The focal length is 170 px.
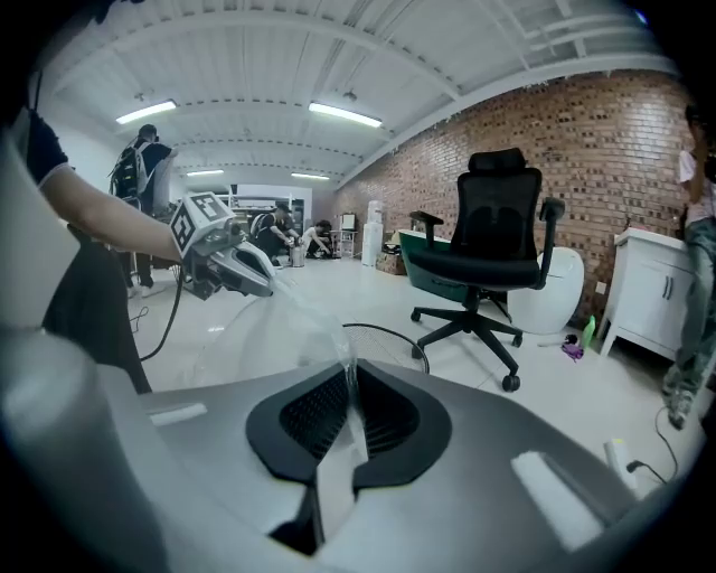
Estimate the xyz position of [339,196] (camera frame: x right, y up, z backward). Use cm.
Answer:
(-63.2, 303.2, -561.0)

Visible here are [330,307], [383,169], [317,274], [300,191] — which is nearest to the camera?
[330,307]

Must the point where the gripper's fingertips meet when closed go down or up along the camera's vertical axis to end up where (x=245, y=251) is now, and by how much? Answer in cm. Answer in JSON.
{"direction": "up", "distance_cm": 10.3}

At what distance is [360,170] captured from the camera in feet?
13.502

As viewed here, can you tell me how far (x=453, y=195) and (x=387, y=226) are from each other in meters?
1.504

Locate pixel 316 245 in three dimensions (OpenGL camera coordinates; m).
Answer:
(-1.008, 0.884, -4.014)

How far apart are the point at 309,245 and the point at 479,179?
11.940 feet

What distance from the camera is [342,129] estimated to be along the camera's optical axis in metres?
2.800

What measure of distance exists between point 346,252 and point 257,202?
11.221 feet

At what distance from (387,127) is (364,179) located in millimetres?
1477

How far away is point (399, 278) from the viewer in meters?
2.345

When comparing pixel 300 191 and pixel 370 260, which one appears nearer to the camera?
pixel 370 260

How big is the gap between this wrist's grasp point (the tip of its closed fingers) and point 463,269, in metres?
0.541

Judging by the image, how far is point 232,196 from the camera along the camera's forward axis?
13.781ft

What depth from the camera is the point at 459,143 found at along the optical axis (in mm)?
1649

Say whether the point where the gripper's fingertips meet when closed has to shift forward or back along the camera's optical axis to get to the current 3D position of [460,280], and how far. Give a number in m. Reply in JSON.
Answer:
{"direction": "forward", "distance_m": 0.413}

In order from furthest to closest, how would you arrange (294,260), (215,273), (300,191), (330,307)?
(300,191) → (294,260) → (330,307) → (215,273)

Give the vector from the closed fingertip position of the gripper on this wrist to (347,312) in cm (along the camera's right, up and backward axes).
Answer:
(-6.0, -15.4, -101.1)

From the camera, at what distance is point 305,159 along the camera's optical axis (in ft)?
13.444

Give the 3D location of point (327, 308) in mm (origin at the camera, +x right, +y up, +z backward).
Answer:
(-212, -186, -1171)

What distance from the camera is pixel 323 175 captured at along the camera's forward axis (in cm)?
484.6

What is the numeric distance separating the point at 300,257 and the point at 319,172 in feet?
12.451

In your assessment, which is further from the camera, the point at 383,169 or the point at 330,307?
the point at 383,169

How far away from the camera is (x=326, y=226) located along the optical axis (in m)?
4.635

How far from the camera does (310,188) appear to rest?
5253 millimetres

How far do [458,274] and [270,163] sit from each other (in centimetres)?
595.4
